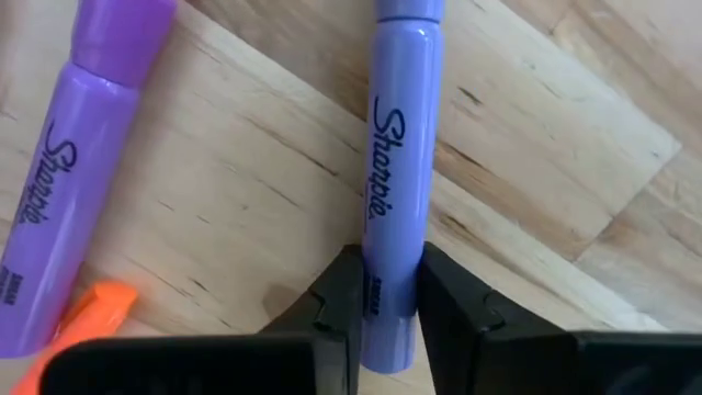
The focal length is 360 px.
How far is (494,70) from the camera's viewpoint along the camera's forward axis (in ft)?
0.256

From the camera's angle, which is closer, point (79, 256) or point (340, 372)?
point (340, 372)

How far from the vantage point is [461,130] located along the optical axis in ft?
0.273

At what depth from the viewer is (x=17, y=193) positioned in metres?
0.089

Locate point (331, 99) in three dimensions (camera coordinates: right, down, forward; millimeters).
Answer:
(-6, -23, 82)

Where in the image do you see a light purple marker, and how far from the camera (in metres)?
(395, 187), 0.081 metres

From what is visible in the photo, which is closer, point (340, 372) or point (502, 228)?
point (340, 372)

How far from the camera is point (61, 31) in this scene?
7.7cm

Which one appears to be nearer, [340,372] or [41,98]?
[340,372]

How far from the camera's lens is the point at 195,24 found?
77 millimetres

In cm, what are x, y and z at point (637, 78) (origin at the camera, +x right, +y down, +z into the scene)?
(6.2, -2.6, 7.8)

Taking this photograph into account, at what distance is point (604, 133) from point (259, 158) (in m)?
0.081

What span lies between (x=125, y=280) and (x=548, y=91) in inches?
4.63

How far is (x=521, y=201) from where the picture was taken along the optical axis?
3.45 inches

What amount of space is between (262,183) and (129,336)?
65mm

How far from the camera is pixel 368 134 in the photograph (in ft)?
0.269

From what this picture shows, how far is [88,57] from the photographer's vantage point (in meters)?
0.072

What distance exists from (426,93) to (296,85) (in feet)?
0.095
